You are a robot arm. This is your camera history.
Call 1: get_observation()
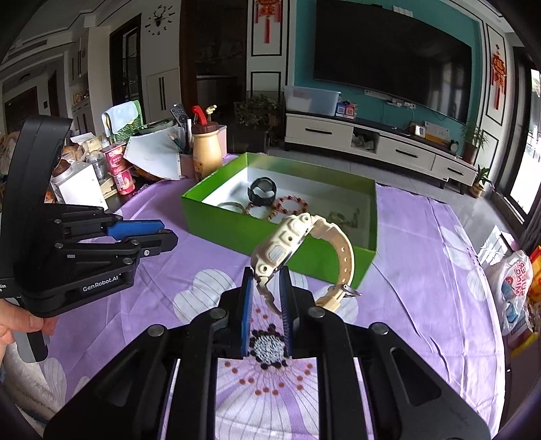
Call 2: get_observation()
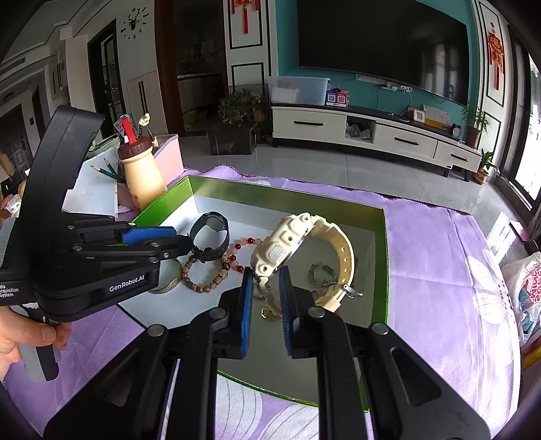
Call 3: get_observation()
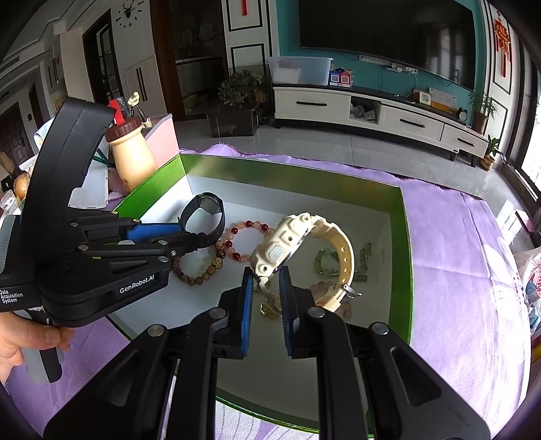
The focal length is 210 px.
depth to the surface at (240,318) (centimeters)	7.4
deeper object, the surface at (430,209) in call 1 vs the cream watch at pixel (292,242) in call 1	surface at (430,209) in call 1
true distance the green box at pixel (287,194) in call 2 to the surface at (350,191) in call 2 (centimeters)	18.8
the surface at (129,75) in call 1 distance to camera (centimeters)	241.8
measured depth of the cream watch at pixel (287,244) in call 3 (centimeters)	10.9
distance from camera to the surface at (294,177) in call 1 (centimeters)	42.1
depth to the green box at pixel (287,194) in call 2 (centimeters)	24.9
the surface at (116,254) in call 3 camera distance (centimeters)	10.2
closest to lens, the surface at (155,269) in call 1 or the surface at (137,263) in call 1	surface at (137,263) in call 1
